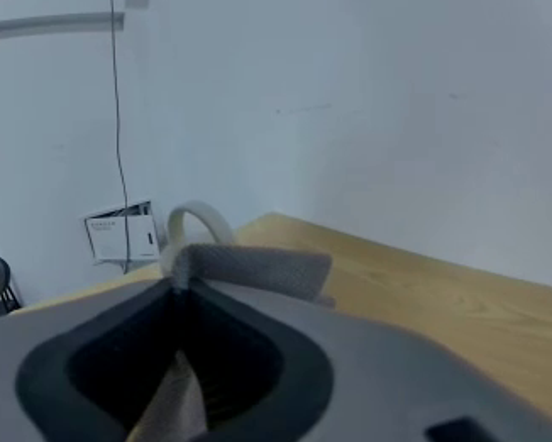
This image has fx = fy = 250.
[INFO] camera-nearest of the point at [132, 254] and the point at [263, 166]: point at [263, 166]
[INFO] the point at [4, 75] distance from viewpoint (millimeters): 430
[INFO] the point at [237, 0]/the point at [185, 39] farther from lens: point at [185, 39]
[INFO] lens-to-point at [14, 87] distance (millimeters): 471
